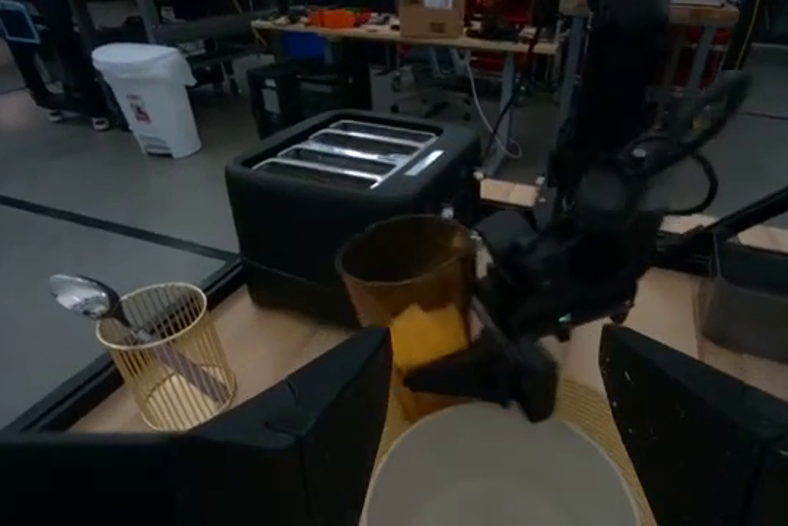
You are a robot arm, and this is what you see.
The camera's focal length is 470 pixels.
1. Does the end effector need a leftward or rightward shift to align with the spoon at (79, 297)? Reply in plain English.
I'd say left.
2. Along the gripper's pointing direction, would the spoon at (79, 297) lie beyond a 50 cm advance? (yes/no)
no
